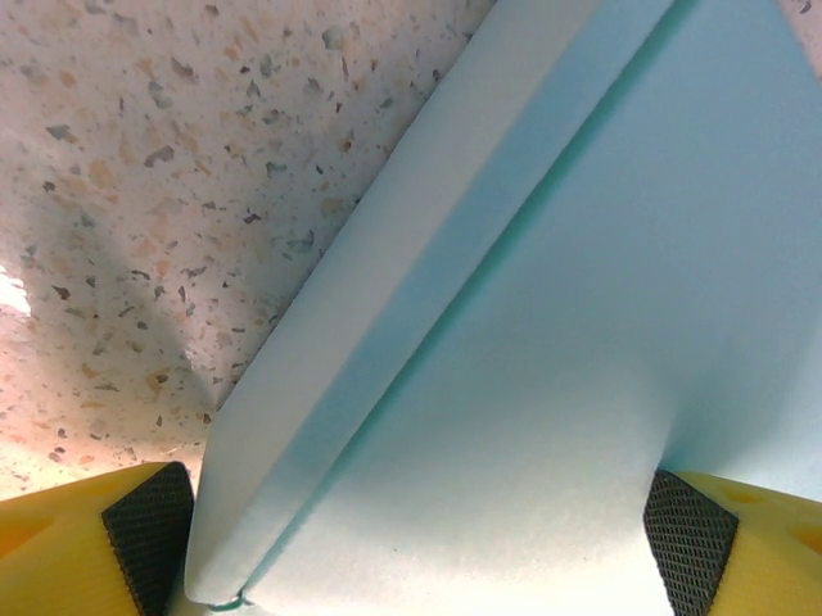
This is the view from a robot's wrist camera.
In the tool frame, the up-or-down offset from the tool line to the box at (540, 334) is 4 centimeters up.
Relative to the end effector, the box at (540, 334) falls on the right.
Looking through the camera, the box at (540, 334) is about 7 centimeters away.
